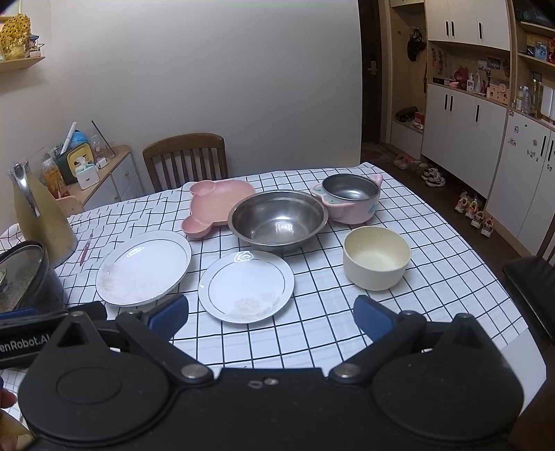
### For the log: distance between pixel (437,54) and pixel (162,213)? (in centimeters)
Looks like 286.1 cm.

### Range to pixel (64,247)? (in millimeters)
Roughly 516 mm from the viewpoint.

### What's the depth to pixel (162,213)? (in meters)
About 0.645 m.

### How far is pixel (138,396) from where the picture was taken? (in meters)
Depth: 0.043 m.

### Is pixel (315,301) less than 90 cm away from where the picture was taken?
Yes

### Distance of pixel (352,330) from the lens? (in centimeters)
I'd say 34.2 cm.

